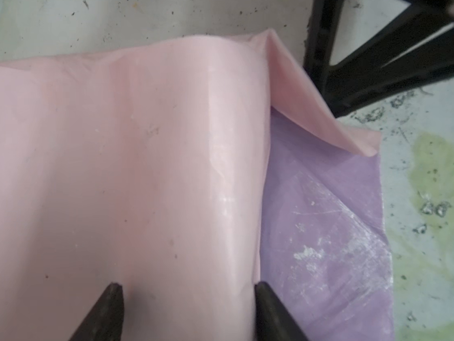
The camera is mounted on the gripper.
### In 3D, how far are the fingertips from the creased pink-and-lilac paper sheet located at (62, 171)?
3 in away.

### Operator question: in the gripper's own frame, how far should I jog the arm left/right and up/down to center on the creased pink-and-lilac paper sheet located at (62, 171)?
Move 2 in left and 1 in up.

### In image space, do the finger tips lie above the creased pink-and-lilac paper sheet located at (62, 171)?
No.

